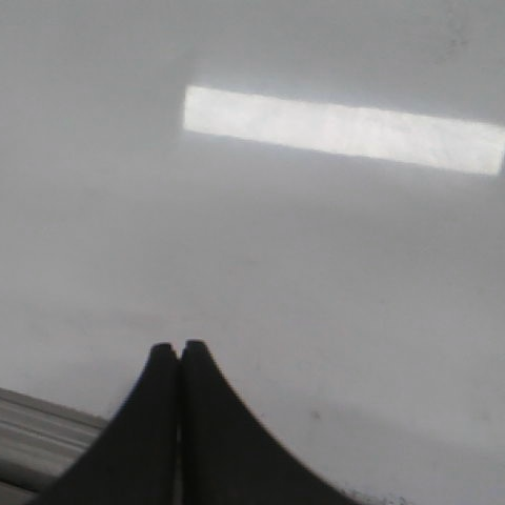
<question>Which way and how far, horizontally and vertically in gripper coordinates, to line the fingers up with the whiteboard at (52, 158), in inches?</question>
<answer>left 2.0 inches, up 1.2 inches</answer>
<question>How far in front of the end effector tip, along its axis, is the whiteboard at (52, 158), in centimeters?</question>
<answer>~10.7 centimeters</answer>
